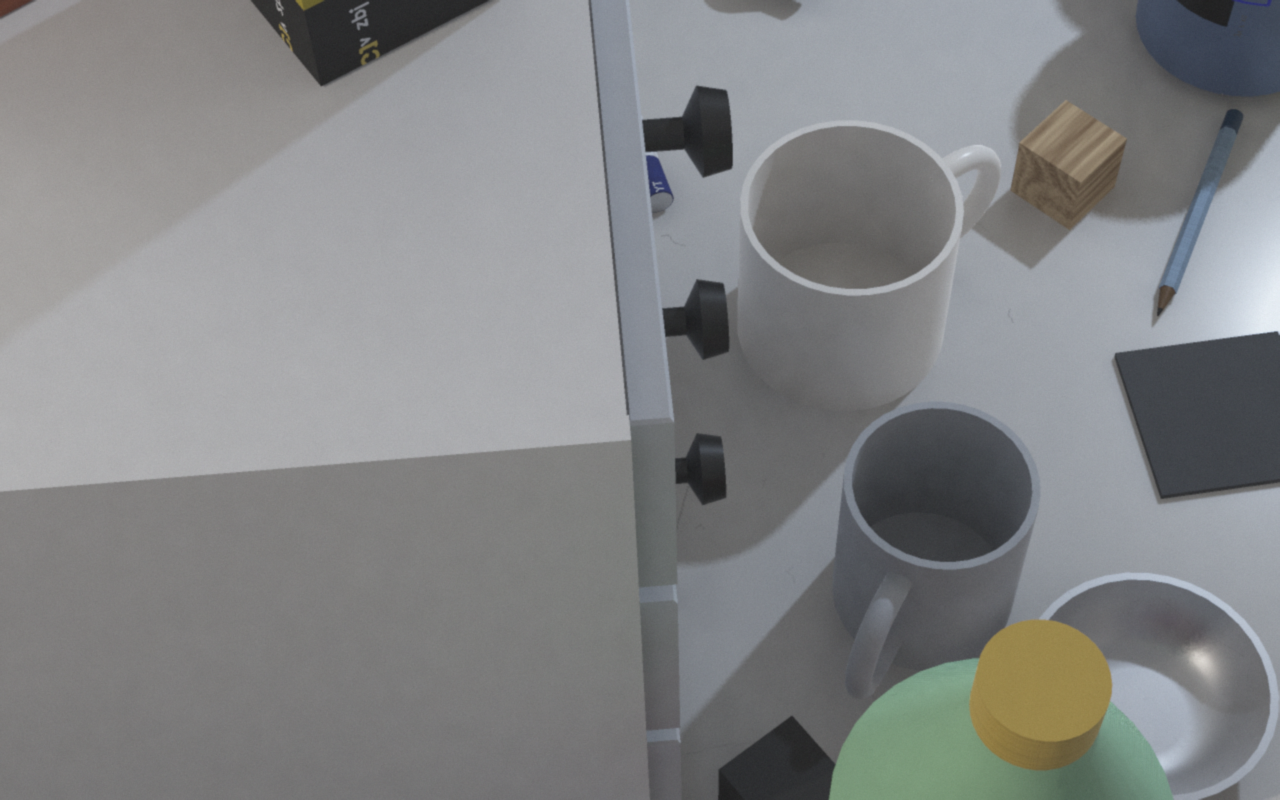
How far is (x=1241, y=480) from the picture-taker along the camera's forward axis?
33.63 inches

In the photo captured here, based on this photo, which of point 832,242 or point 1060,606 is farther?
point 832,242

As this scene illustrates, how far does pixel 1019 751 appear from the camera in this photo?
470 mm

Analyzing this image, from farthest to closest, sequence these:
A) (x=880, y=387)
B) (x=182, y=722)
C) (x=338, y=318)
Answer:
(x=880, y=387)
(x=182, y=722)
(x=338, y=318)

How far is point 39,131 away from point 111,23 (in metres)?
0.042

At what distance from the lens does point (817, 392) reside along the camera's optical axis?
0.872 metres

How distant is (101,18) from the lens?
1.968ft

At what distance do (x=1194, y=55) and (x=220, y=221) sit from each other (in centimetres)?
54.4

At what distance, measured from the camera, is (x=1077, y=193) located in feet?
2.981

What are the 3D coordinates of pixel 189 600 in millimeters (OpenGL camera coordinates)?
(-121, -54, -567)

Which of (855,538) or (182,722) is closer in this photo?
(182,722)

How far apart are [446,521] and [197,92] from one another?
0.143 meters

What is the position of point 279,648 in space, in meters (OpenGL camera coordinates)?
(-0.102, -0.070, -0.594)

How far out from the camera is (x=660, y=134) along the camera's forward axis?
635mm

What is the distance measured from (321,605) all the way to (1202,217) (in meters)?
0.501

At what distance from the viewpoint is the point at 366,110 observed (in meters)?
0.579

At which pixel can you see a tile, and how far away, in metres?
(1207,412), 0.872 metres

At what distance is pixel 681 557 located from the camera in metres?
0.844
